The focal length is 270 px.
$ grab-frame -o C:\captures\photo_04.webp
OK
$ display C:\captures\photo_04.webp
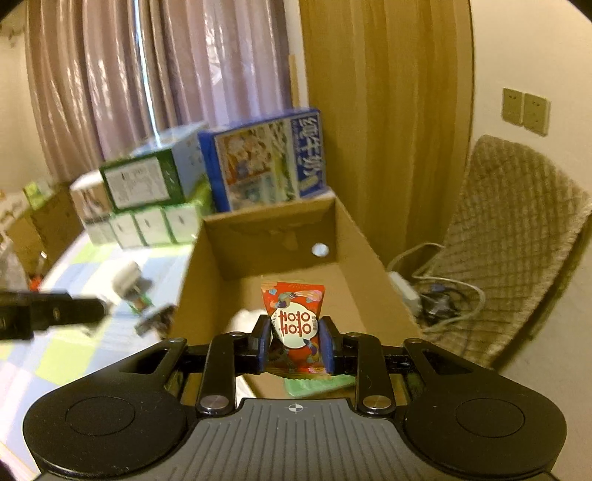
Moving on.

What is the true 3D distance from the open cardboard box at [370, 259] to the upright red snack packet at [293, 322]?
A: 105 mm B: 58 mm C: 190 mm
C

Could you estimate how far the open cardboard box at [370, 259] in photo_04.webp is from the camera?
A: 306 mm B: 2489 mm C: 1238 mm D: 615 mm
A

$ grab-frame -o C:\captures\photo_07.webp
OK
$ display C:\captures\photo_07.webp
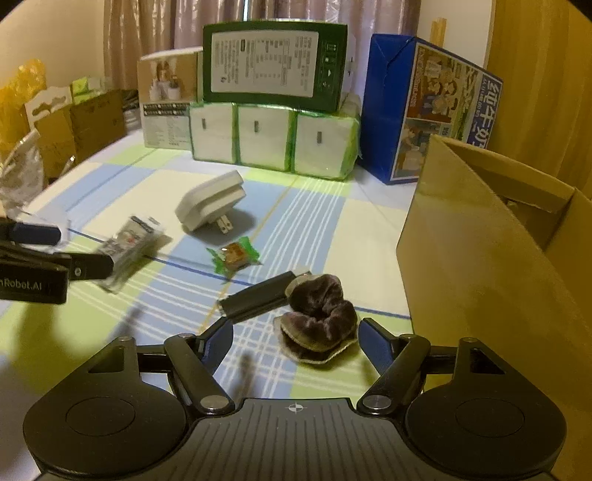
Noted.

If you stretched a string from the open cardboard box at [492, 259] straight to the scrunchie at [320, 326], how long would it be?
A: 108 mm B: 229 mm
A

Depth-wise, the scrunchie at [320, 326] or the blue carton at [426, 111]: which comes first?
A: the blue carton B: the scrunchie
B

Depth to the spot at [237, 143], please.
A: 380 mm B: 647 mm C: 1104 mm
A

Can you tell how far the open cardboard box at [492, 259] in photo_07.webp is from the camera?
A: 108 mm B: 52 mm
A

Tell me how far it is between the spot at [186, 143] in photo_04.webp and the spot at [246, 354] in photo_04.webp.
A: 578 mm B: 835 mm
A

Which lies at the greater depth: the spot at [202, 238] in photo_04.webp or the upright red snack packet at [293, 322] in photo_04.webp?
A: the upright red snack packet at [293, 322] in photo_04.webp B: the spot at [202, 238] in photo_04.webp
B

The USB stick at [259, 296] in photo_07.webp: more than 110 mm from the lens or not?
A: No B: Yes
B

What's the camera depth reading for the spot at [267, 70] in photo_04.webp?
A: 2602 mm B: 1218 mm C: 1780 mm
B

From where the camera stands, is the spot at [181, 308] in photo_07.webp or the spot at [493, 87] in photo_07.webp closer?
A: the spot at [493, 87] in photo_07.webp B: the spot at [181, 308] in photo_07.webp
B

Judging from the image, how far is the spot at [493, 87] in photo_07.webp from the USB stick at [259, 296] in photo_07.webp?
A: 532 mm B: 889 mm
A

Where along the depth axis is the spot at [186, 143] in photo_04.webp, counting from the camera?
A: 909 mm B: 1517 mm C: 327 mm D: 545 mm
D

